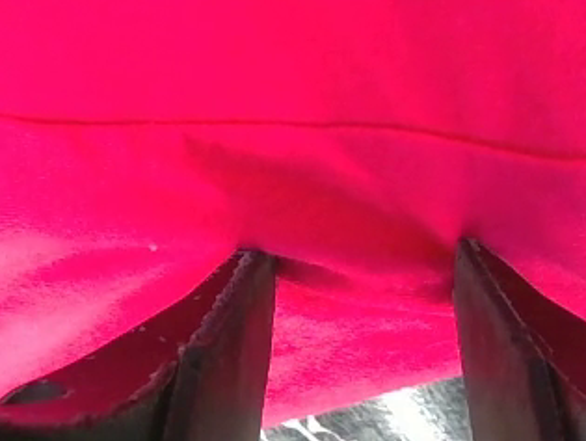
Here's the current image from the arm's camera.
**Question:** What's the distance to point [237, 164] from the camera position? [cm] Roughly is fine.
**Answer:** 15 cm

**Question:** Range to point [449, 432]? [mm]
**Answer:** 185 mm

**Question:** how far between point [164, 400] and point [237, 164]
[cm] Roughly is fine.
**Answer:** 8 cm

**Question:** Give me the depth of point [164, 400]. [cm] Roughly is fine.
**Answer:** 8 cm

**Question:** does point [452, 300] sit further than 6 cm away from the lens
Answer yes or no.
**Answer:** yes

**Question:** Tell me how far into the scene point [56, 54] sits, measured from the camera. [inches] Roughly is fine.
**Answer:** 6 in

